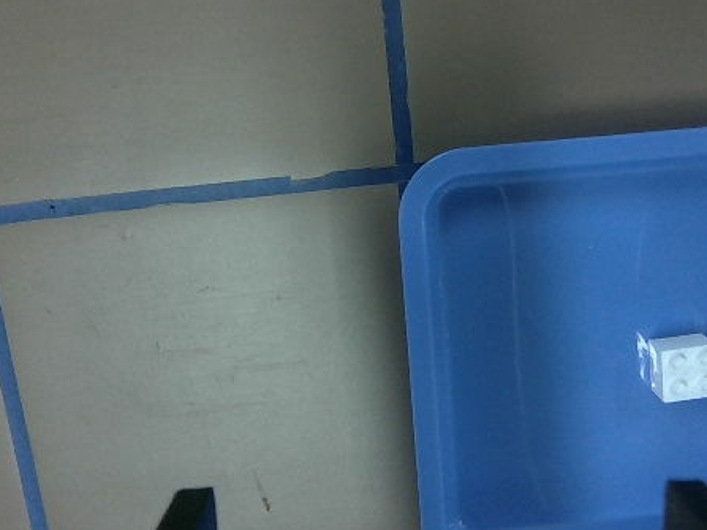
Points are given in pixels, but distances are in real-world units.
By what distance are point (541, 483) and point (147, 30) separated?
347 mm

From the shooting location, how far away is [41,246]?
415 millimetres

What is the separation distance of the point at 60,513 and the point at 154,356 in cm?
11.8

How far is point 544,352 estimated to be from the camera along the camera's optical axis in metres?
0.43

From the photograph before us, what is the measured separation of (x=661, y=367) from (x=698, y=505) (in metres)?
0.30

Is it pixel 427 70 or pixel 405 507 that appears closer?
pixel 427 70

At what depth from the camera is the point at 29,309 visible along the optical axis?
0.42 m

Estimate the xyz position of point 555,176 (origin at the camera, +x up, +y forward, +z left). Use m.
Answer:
(0.049, 0.404, -0.113)

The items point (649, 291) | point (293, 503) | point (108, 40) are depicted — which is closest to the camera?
point (108, 40)

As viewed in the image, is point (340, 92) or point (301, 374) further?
point (301, 374)

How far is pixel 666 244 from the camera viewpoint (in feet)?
1.36

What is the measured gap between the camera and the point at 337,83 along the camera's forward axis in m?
0.39

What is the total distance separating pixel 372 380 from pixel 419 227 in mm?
106

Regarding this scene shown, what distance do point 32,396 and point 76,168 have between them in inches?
5.45

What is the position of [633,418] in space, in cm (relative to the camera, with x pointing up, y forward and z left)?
(-9.3, 44.2, -16.9)

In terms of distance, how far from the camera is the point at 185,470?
1.477 feet

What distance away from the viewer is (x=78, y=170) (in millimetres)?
405

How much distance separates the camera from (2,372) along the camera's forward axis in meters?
0.43

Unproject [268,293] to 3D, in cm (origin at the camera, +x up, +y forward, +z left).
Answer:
(-1.6, 42.3, 4.9)

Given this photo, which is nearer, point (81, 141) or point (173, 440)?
point (81, 141)

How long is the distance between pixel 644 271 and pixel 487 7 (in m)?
0.17

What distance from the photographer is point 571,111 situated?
0.40m

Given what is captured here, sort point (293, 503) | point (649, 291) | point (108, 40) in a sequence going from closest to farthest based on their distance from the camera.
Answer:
1. point (108, 40)
2. point (649, 291)
3. point (293, 503)
